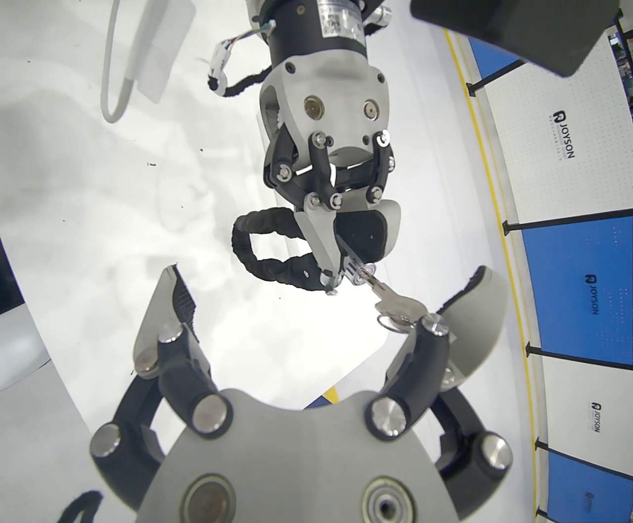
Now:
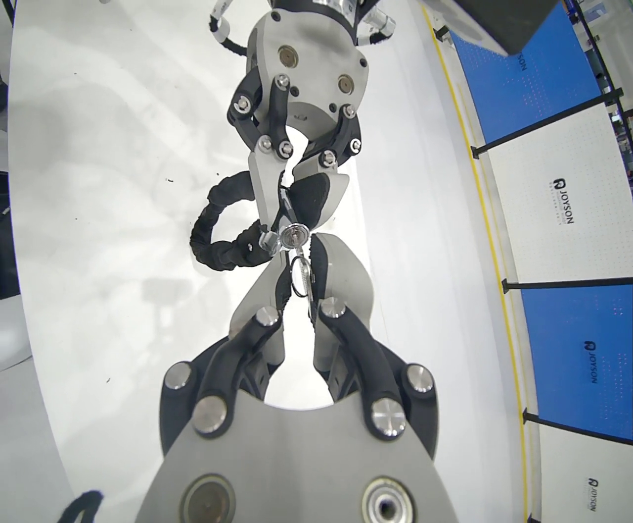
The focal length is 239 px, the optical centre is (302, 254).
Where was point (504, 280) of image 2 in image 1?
[505, 222]
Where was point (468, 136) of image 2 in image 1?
[463, 72]
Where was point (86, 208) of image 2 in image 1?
[72, 207]
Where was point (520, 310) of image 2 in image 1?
[521, 250]
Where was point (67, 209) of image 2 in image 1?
[53, 211]
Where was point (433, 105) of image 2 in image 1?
[423, 40]
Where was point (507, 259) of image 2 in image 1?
[508, 200]
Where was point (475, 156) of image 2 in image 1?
[472, 94]
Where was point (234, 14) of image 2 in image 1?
out of view
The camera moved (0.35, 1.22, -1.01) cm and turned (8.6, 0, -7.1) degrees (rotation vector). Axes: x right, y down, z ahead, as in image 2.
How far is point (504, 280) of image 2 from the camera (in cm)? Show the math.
Match in image 1: (505, 222)
Lens distortion: too large to triangulate
Depth by eye ~ 241.1 cm
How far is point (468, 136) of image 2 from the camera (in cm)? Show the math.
Match in image 1: (463, 72)
Lens distortion: too large to triangulate
Depth by eye ~ 239.9 cm
